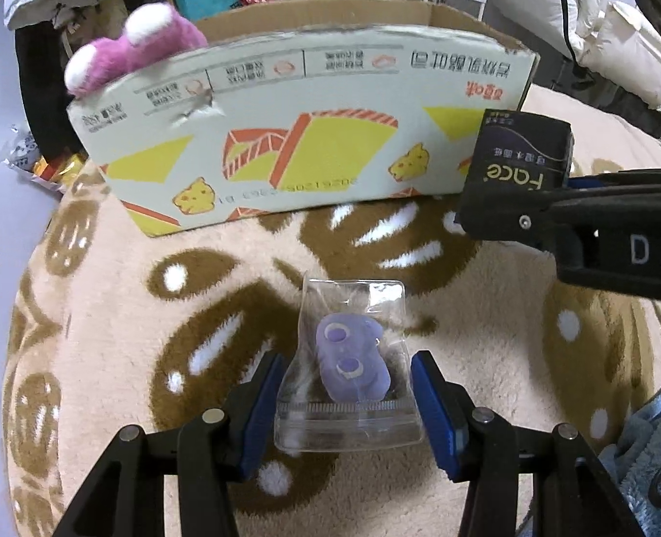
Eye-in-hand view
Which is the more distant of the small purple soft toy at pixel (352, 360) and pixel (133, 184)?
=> Pixel (133, 184)
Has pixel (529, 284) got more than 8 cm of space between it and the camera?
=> Yes
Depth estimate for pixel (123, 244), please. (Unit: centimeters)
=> 19.0 cm
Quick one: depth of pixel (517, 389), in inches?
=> 5.2 in
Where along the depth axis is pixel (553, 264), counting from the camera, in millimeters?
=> 172 mm
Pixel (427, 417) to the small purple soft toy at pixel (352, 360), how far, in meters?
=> 0.034 m
